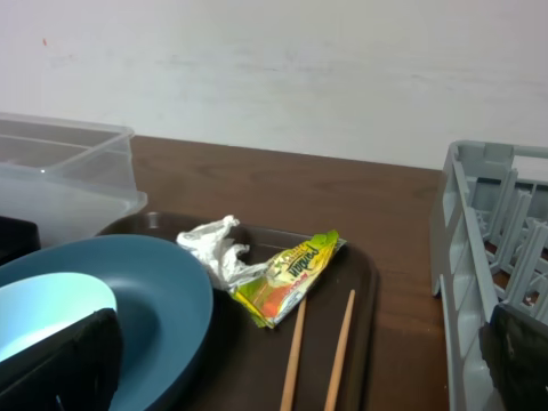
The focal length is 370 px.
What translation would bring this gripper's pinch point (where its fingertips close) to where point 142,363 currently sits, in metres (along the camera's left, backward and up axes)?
(0.103, -0.185, -0.083)

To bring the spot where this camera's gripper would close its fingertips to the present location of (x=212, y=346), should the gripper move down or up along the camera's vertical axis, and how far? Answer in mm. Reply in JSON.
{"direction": "down", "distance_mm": 76}

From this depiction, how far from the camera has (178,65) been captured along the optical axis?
635 millimetres

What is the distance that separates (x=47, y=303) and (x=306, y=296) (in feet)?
0.689

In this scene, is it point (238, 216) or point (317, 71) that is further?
point (317, 71)

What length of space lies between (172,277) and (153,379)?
0.086 meters

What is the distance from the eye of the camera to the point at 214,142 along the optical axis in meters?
0.683

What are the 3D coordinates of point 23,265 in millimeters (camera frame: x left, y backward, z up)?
(209, -321, -50)

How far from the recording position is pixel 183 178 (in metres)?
0.559

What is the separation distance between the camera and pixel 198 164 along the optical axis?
60.4 centimetres

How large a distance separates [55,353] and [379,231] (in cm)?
39.2

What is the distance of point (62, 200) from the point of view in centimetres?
37.7

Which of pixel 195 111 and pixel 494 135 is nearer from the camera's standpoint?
pixel 494 135

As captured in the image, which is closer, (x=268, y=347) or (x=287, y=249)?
(x=268, y=347)

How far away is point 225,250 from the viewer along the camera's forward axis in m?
0.359

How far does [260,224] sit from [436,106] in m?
0.313

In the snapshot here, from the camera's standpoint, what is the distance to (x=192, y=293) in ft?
0.995

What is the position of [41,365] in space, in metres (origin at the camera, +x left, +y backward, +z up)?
(0.041, -0.069, -0.029)

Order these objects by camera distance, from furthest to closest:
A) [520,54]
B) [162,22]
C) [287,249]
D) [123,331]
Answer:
[162,22] → [520,54] → [287,249] → [123,331]

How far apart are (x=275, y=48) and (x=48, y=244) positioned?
40.4 centimetres

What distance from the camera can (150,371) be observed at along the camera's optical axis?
0.893 feet

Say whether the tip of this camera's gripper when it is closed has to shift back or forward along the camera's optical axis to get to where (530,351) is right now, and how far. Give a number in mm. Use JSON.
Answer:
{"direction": "back", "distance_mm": 21}

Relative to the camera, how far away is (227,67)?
607 millimetres

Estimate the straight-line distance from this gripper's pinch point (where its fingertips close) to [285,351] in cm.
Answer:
20.7

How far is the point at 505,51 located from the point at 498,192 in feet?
0.658

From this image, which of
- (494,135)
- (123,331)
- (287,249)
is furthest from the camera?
(494,135)

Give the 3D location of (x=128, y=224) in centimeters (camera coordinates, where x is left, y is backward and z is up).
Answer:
(16.7, -43.9, -2.2)
